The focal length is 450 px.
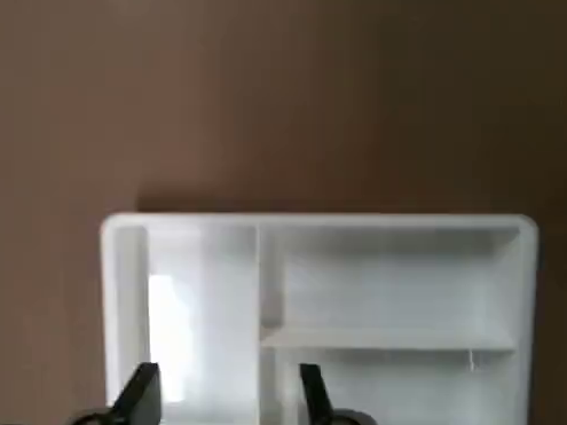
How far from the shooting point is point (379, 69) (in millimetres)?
268

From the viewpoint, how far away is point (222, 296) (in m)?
0.268

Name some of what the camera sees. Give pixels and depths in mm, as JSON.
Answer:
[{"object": "white compartment tray", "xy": [390, 291], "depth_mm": 268}]

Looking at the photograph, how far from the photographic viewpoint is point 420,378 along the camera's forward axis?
0.268 metres

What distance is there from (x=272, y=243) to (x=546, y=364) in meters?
0.182

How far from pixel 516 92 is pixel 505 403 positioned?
7.01 inches

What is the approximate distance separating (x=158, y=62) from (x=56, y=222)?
0.118m

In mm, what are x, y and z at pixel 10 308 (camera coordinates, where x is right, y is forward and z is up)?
(-177, 273, -62)

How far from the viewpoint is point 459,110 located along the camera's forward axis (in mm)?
268

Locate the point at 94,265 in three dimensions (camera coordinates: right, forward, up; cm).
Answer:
(-11.9, 27.2, -3.3)

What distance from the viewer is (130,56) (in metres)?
0.269

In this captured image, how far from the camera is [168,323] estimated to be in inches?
10.59

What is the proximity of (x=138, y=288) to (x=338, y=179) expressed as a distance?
0.451 feet

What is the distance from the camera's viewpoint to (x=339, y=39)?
26.8cm

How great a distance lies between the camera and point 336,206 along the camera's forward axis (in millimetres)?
270
